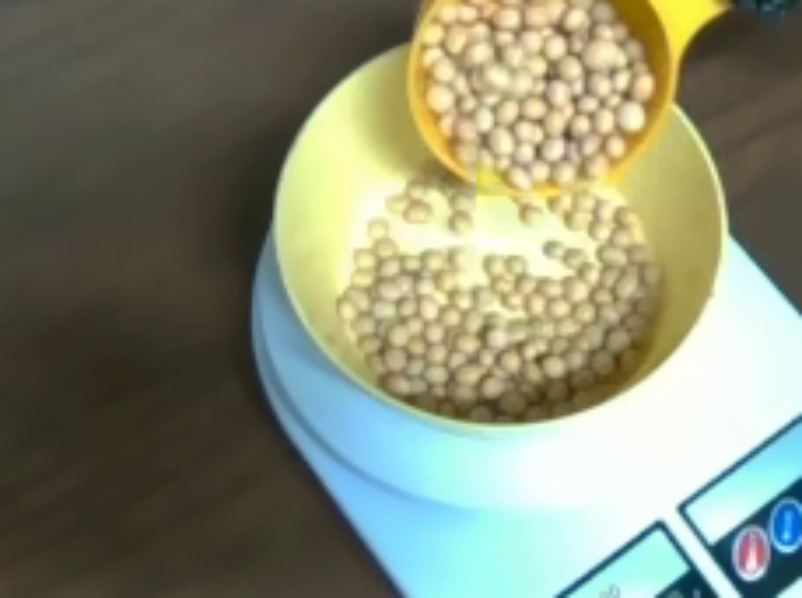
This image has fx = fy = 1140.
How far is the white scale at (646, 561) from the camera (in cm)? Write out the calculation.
Physical size ~ 15.0 cm
Edges: (394, 575), (771, 285)
Size in pixels = sqrt((771 - 394)**2 + (575 - 285)**2) = 476 px
Distance = focal length * physical size / size in pixels = 1140 * 15.0 / 476 = 35.9 cm
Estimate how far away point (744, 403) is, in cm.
35.3
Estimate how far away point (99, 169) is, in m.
0.393
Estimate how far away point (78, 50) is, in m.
0.409
